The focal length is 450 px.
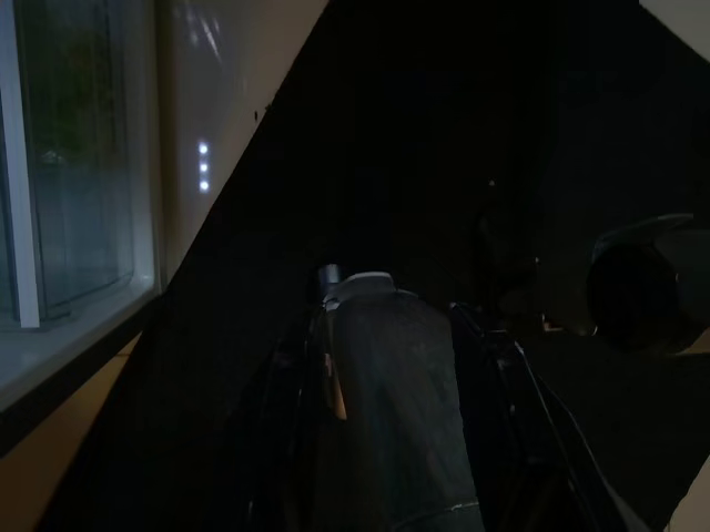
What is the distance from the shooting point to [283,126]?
60.5 centimetres

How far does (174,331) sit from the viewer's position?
0.60 m

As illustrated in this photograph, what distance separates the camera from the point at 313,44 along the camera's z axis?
602 millimetres

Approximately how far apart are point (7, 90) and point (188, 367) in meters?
0.40

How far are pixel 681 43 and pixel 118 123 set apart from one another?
0.85 meters

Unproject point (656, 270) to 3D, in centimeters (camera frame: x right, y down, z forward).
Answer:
(18.8, 0.4, 27.8)

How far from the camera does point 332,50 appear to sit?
23.94 inches

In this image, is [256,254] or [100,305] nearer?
[100,305]

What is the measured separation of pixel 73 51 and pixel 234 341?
381 mm

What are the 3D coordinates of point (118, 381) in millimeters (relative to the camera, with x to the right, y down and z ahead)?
(-321, 157, 587)

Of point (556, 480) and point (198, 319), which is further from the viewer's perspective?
point (198, 319)

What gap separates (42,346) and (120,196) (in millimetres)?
214

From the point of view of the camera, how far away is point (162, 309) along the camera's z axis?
1.941ft

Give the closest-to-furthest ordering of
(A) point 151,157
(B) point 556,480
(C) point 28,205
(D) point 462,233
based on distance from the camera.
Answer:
(B) point 556,480 → (C) point 28,205 → (A) point 151,157 → (D) point 462,233

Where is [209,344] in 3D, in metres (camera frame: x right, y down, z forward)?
(-0.205, 0.109, 0.609)

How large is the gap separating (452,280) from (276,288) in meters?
0.26

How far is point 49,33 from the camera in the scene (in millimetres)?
363

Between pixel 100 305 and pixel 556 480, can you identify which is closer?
pixel 556 480

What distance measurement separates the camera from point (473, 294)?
0.67 meters

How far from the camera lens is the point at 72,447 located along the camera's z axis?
0.58m

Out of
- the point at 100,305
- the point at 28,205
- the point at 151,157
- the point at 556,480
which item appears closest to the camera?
the point at 556,480

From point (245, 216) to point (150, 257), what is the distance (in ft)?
0.44

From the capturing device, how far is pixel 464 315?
0.337ft
